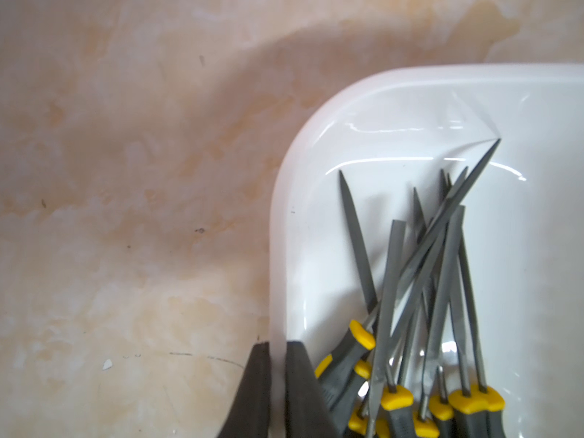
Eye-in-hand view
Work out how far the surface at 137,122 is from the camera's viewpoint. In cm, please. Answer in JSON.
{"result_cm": 14.3}

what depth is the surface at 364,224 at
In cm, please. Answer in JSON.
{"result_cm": 14.5}

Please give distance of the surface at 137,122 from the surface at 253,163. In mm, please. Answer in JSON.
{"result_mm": 75}

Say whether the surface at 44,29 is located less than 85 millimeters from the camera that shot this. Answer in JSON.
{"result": false}

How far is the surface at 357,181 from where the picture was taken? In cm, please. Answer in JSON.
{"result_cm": 14.4}

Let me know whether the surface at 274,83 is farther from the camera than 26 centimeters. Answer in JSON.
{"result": false}

